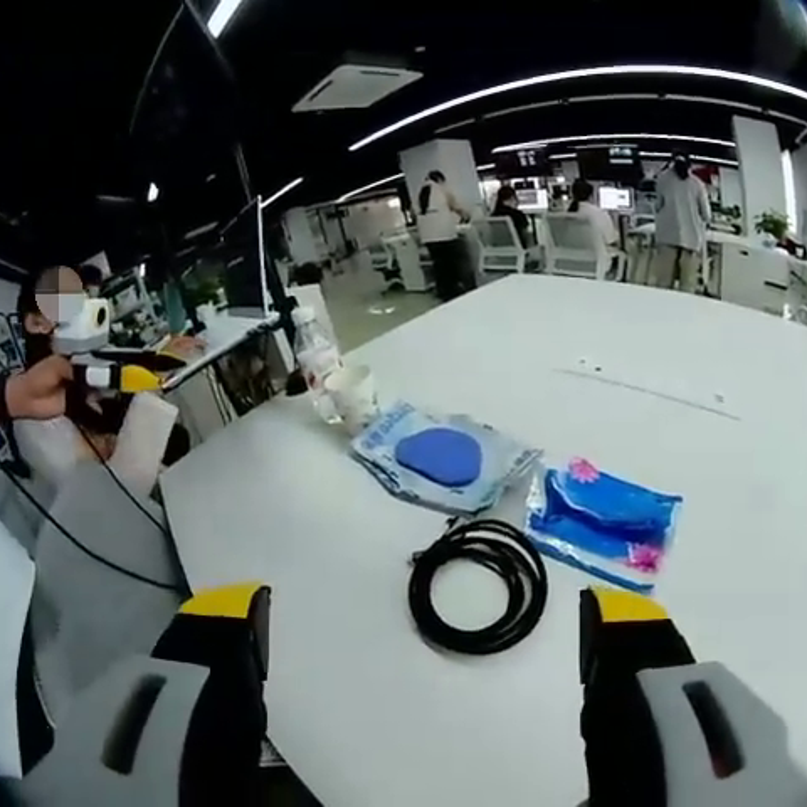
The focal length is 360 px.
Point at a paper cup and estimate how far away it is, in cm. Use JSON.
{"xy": [355, 385], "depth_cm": 43.4}
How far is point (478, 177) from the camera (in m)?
3.786
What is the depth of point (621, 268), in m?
2.292
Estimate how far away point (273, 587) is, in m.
0.298
